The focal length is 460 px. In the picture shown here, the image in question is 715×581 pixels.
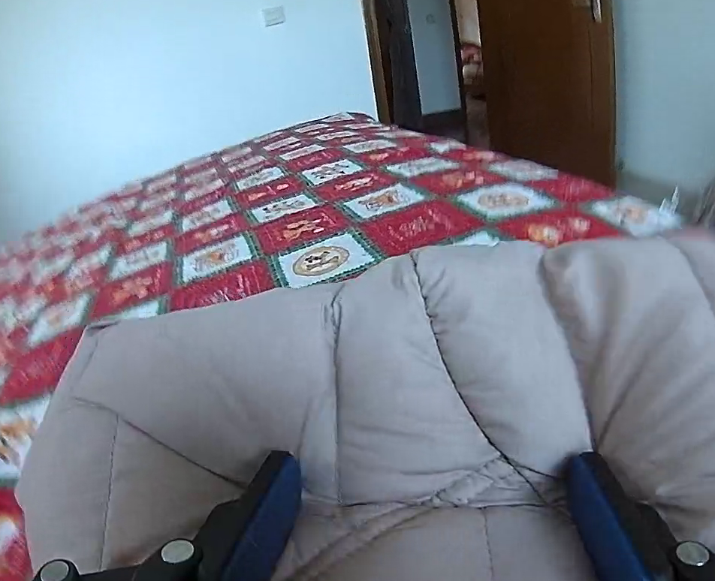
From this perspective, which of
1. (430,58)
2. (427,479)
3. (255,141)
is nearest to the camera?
(427,479)

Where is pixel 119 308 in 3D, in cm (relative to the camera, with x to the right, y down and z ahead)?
(-23.3, 1.2, 40.7)

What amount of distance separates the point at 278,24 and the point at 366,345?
7.017 feet

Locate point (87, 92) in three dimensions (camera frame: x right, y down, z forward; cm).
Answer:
(-120.3, -87.1, 162.6)

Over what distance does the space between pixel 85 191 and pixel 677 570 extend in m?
2.202

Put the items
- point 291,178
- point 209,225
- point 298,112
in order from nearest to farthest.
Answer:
point 209,225 → point 291,178 → point 298,112

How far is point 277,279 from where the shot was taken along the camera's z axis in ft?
1.262

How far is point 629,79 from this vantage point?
1658 mm

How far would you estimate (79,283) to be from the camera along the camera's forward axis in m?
0.508

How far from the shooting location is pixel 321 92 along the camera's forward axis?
2.035 m

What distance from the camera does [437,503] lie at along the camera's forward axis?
10.9cm

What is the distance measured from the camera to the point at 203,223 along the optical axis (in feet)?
1.914

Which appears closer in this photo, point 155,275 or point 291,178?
point 155,275

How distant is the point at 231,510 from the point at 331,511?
0.107ft

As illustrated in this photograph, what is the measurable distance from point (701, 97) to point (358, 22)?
1563 millimetres

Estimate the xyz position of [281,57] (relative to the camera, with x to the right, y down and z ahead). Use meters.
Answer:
(-0.380, -1.063, 1.904)

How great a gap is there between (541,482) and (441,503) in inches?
1.06

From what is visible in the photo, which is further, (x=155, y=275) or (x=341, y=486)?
(x=155, y=275)

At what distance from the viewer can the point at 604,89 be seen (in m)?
1.714

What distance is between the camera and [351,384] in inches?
4.88

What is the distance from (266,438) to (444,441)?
0.049 metres

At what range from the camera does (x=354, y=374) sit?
12.5 centimetres

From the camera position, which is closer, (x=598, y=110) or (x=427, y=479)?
(x=427, y=479)
